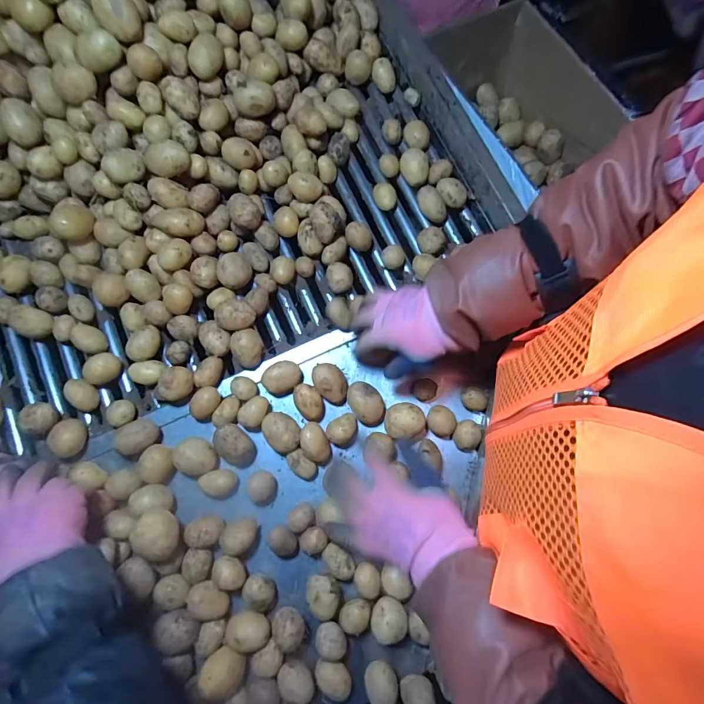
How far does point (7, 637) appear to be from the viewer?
0.313 m

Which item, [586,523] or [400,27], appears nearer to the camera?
[586,523]

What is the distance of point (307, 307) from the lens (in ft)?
1.885

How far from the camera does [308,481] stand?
51.9 cm

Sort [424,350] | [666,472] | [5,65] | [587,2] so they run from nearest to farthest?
[666,472] → [424,350] → [5,65] → [587,2]

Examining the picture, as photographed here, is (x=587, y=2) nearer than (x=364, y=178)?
No

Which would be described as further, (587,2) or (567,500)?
(587,2)

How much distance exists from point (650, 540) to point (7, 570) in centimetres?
51.1

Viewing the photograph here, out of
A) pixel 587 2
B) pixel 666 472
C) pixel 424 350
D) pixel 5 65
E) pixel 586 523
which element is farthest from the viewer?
pixel 587 2

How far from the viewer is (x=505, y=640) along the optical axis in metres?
0.298

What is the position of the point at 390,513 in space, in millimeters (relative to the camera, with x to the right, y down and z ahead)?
(41, 172, 411)

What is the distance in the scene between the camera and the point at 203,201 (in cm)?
52.4

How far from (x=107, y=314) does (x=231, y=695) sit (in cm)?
50.7

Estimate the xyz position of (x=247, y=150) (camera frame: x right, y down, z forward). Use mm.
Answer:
(-147, -285, 547)

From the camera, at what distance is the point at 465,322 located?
1.259 ft

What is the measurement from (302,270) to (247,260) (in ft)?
0.261

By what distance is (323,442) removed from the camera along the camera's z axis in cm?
49.5

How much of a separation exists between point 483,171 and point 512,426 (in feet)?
1.343

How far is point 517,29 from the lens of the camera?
739 millimetres

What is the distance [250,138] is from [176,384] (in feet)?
1.240

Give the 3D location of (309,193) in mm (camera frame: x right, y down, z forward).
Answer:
(-61, -226, 551)

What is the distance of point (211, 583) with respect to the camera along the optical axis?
0.472 meters

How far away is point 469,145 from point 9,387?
73.9 centimetres
